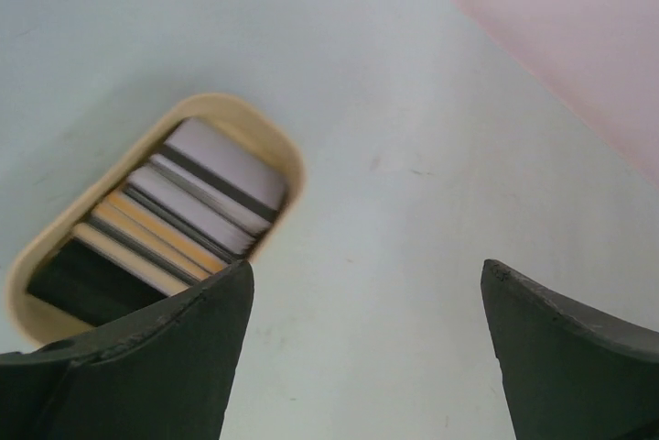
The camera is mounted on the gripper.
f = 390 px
Which way should the camera turn, left or right, for the tan tray at (44, 323) to still be visible after whatever is at the centre of the current view has left the frame? -> Left
To slide the tan tray at (44, 323) toward the centre of the photo, which side of it should I push, right or left? -> Left
Because of the card holder at (116, 225), which side of the frame is the safe lane, right or left? -> Right
